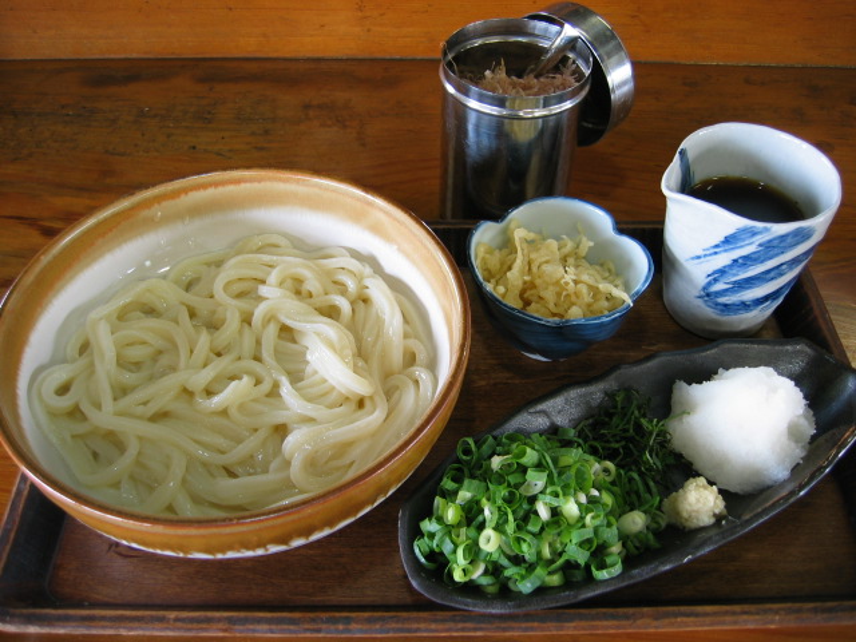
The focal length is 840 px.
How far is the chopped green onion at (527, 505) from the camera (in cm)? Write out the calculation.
Endpoints: (414, 540), (673, 459)
Real size: about 11.3 cm
Size in pixels = sqrt((673 - 414)^2 + (540 - 459)^2) = 271 px
Depth = focal length * real size / size in pixels = 840 * 11.3 / 271 = 35.0 cm
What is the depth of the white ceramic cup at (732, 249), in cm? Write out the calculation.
Endpoints: (744, 122), (744, 334)
Real size: about 10.8 cm
Size in pixels = 334 - 122 = 212 px
Depth = focal length * real size / size in pixels = 840 * 10.8 / 212 = 42.8 cm
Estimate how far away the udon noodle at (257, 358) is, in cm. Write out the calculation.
Endpoints: (32, 383), (435, 383)
Real size: about 18.7 cm
Size in pixels = 435 - 32 = 403 px
Depth = focal length * real size / size in pixels = 840 * 18.7 / 403 = 39.0 cm
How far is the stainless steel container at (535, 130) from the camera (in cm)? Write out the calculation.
Endpoints: (498, 18), (498, 219)
Real size: about 11.7 cm
Size in pixels = 219 - 18 = 201 px
Depth = focal length * real size / size in pixels = 840 * 11.7 / 201 = 48.9 cm
